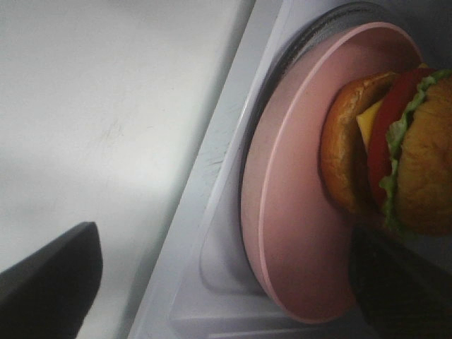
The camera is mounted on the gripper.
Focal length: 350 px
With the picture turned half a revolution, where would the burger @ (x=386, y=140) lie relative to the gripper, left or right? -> Left.
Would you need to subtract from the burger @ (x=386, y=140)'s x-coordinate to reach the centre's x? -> Yes.
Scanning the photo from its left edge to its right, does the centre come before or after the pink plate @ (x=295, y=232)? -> Before.
